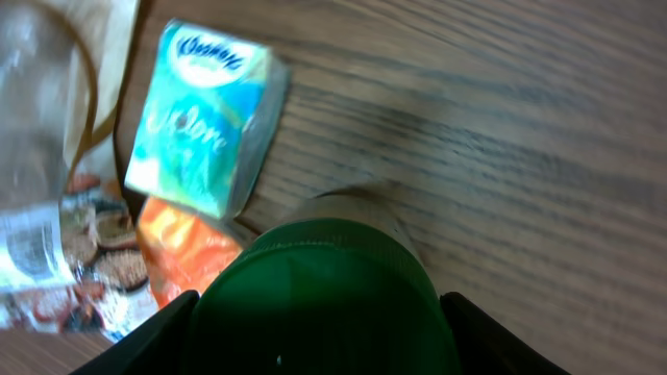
Q: Sorting by position in the frame with the lowest in the image listed first, which of the teal wipes pack or the packet at pixel (191, 249) comes first?
[A] the packet [B] the teal wipes pack
A: [A]
Q: Suppose a grasp at the current spot misses the teal wipes pack. Seen from the camera, which side of the teal wipes pack did the empty grasp land on, left or right?
[A] right [B] left
A: [A]
Q: Which side of the image has the packet at pixel (191, 249) in it, right or left?
[A] right [B] left
A: [B]
Q: With columns numbered from the right edge, is the column shift that would bring the packet at pixel (191, 249) to the centre positive or negative?
[A] positive [B] negative
A: [B]
